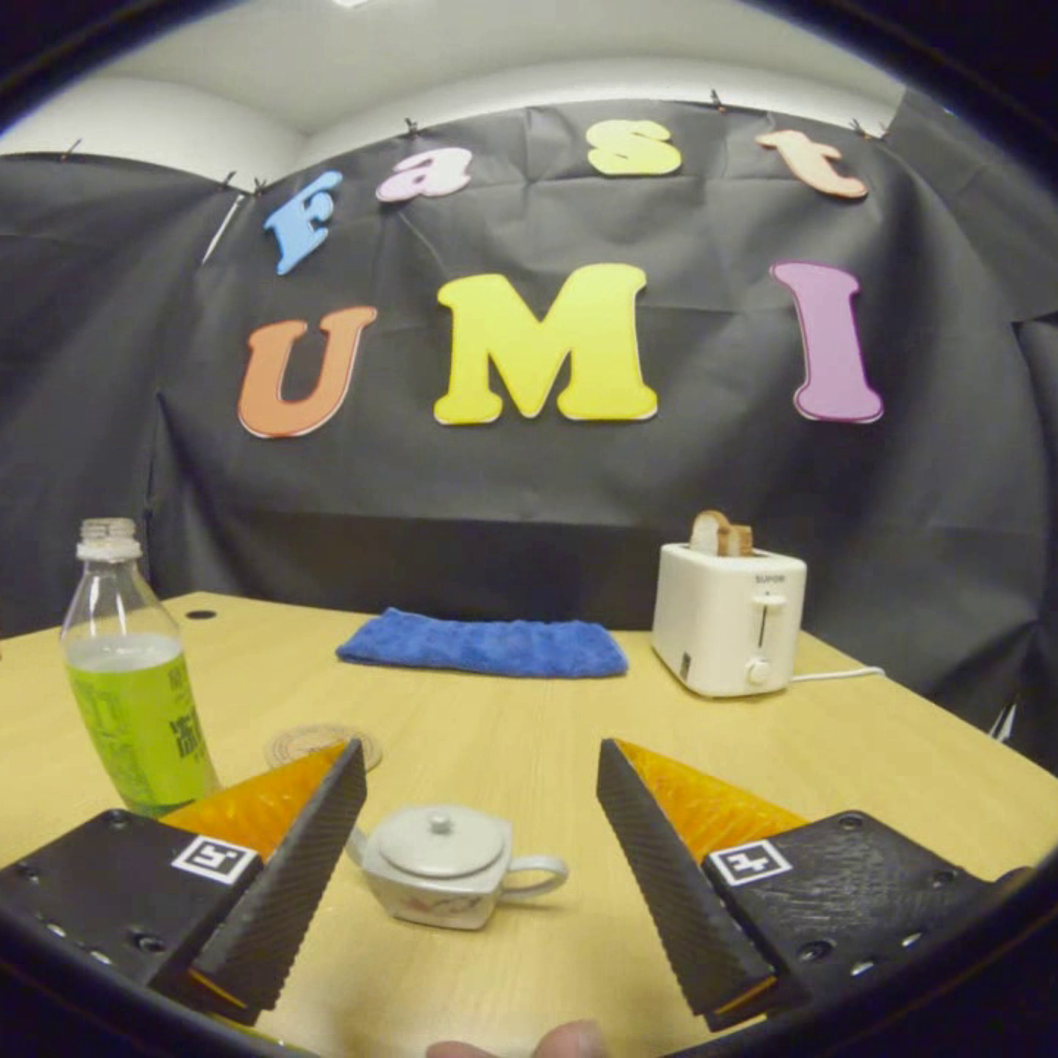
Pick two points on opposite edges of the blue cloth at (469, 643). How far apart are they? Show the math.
Real size: about 35.1 cm
Edges: (354, 635), (622, 654)
Size in pixels = sqrt((622 - 354)^2 + (654 - 635)^2) = 269 px
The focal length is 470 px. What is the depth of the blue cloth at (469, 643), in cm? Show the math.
Depth = focal length * real size / size in pixels = 470 * 35.1 / 269 = 61.3 cm
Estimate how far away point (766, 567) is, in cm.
40.8
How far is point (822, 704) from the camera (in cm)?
37.6
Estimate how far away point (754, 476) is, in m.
0.60
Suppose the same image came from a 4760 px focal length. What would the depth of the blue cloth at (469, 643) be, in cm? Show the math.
Depth = focal length * real size / size in pixels = 4760 * 35.1 / 269 = 621.1 cm
